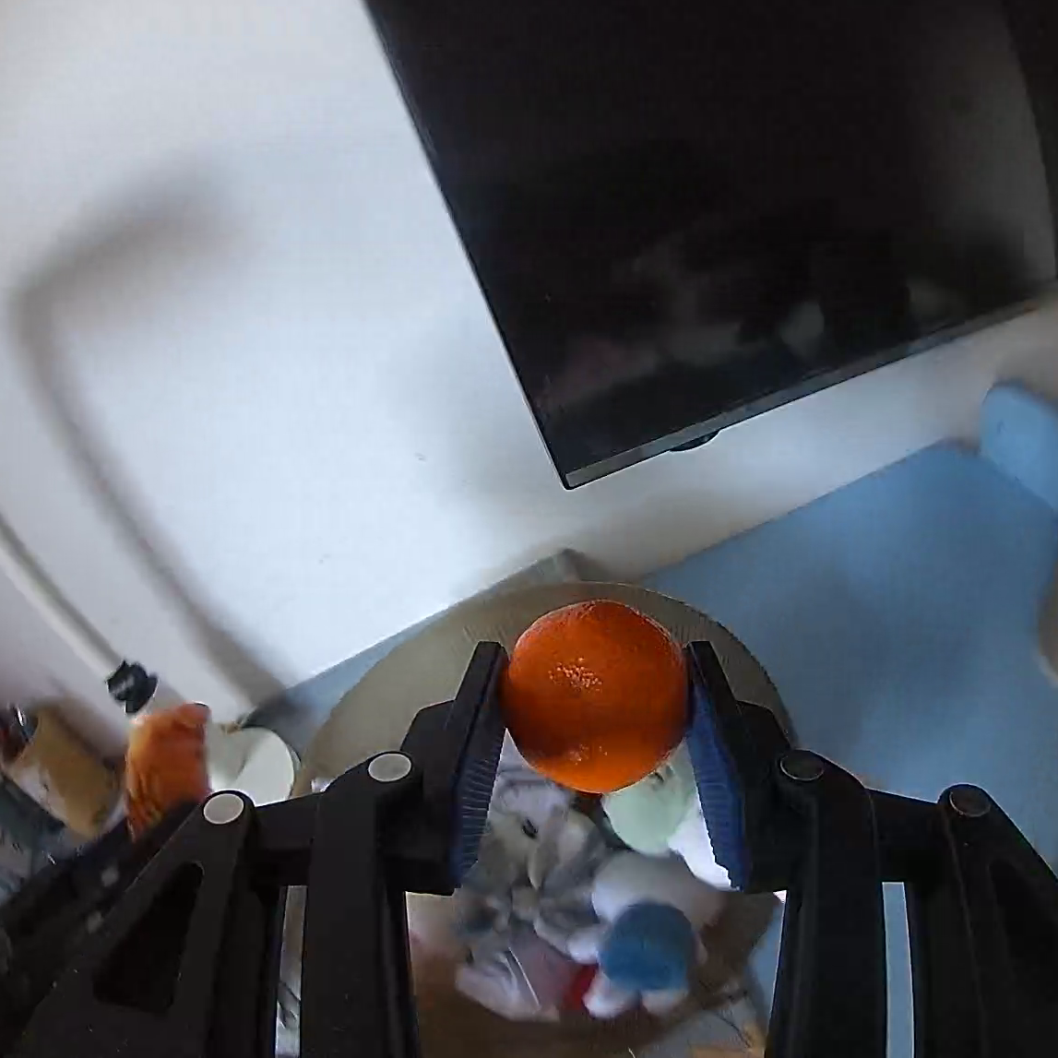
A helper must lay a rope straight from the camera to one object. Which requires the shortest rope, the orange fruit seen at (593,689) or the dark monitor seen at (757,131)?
The orange fruit
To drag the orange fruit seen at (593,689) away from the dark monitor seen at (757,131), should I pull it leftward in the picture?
Yes
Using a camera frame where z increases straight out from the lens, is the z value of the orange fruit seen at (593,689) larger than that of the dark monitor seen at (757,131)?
No
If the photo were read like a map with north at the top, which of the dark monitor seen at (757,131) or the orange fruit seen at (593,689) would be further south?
The orange fruit
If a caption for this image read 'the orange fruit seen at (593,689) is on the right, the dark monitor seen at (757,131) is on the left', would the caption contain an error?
Yes
